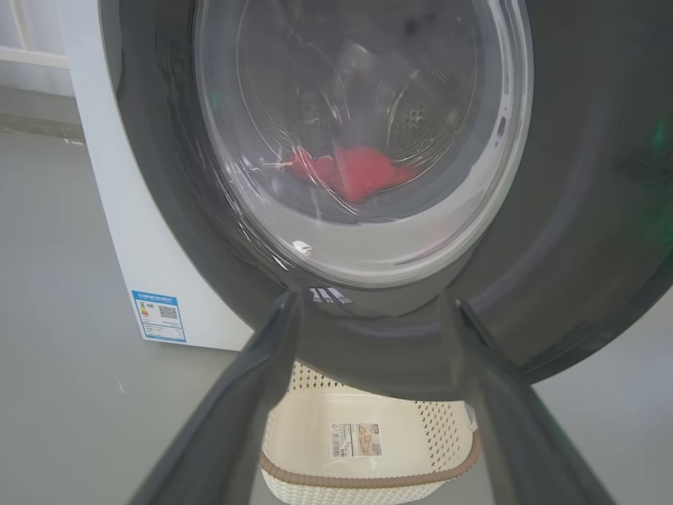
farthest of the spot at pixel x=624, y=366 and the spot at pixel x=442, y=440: spot at pixel x=624, y=366
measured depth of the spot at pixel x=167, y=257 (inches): 19.6
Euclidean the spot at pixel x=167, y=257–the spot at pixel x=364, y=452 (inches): 16.2
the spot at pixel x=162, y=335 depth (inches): 24.7
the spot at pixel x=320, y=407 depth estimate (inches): 23.0
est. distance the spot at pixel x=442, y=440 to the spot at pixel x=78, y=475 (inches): 20.0
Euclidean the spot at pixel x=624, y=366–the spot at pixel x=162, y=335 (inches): 38.0
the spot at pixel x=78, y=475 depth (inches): 19.1
